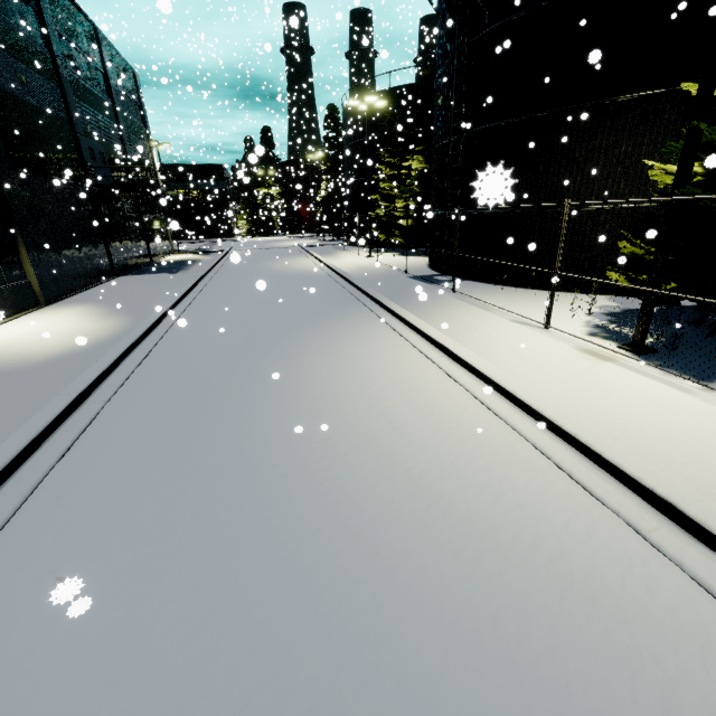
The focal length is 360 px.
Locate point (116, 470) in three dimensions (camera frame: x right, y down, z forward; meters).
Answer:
(-3.28, 1.53, 4.86)

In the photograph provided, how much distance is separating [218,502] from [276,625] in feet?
5.57

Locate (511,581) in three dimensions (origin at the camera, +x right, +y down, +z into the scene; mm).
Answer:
(1376, 1997, 3203)

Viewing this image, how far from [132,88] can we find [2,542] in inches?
1536

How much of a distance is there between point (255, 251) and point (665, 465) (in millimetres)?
37790

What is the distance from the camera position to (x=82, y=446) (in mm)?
5414

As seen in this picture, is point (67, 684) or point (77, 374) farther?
point (77, 374)

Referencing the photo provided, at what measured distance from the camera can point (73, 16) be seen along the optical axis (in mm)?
20797

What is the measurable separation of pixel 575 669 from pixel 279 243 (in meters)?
49.4

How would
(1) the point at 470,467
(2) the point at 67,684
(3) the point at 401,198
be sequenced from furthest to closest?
1. (3) the point at 401,198
2. (1) the point at 470,467
3. (2) the point at 67,684

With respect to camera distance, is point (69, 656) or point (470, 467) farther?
point (470, 467)

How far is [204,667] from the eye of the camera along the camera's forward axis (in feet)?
8.78

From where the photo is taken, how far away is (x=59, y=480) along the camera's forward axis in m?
4.71

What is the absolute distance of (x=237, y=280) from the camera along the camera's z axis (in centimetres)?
1983

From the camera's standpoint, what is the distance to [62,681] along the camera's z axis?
2623 mm

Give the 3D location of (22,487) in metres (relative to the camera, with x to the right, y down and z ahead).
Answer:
(-4.22, 1.63, 4.50)

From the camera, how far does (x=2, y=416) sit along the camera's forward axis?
681 cm

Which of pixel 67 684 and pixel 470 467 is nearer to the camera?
pixel 67 684

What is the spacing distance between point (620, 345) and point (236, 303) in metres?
12.6

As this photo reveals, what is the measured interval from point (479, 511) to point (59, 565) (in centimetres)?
432

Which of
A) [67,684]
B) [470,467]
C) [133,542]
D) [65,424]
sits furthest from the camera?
[65,424]

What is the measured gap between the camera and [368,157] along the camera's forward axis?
24.7m

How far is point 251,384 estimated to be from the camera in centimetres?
726
